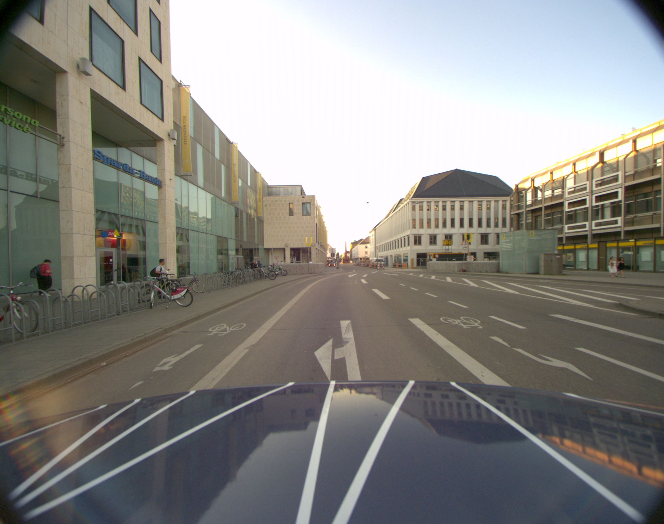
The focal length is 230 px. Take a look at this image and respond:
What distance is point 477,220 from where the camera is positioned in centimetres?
4380

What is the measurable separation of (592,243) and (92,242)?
41.1 m

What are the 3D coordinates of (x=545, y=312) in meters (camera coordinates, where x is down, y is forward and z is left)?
(1.29, 6.33, -5.76)

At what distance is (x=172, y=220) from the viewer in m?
14.9

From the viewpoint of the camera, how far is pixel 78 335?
5501 millimetres

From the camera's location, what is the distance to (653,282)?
14121 mm

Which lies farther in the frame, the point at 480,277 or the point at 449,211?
the point at 449,211

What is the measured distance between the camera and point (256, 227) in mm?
44404

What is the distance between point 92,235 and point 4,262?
354cm

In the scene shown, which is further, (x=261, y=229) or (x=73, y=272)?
(x=261, y=229)

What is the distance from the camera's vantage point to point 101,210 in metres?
13.7

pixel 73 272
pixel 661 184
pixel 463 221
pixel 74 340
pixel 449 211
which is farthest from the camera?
pixel 463 221

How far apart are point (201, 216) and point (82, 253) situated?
15.3m

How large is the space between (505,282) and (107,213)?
81.7 feet

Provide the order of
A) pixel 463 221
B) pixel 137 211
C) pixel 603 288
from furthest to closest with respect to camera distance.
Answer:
1. pixel 463 221
2. pixel 137 211
3. pixel 603 288

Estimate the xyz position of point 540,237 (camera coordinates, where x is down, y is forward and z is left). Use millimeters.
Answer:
(-2486, 20988, -18646)

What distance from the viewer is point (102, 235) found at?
44.4 feet

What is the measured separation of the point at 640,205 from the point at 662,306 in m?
32.3

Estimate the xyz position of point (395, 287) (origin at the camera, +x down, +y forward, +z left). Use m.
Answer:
(1.23, 12.58, -3.35)

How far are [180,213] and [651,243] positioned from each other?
41480 mm

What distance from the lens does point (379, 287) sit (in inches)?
507

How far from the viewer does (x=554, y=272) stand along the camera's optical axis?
20.0 meters
